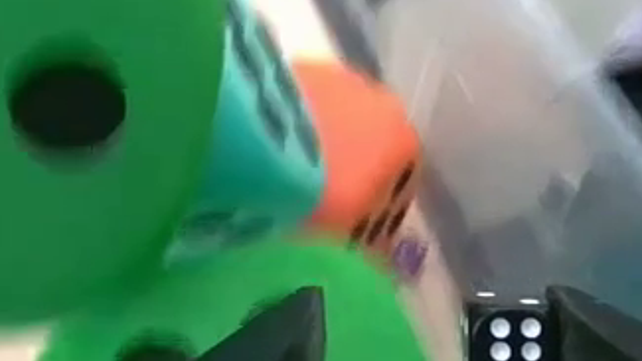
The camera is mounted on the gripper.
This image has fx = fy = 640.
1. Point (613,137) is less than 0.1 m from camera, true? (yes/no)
No.
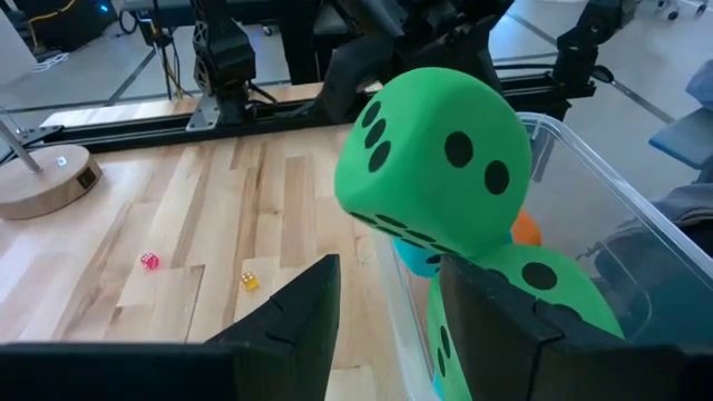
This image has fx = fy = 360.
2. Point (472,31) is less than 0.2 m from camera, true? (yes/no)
No.
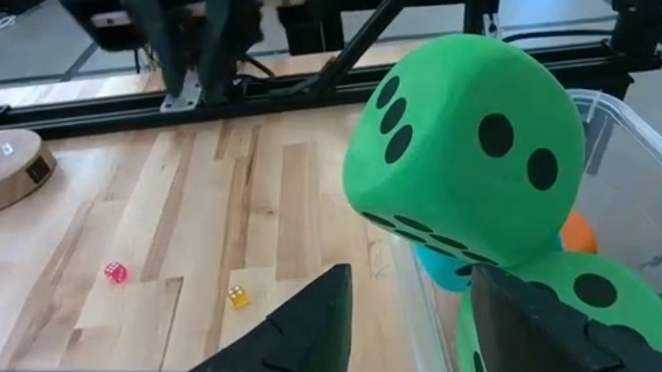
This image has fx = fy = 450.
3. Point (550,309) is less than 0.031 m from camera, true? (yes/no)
No.
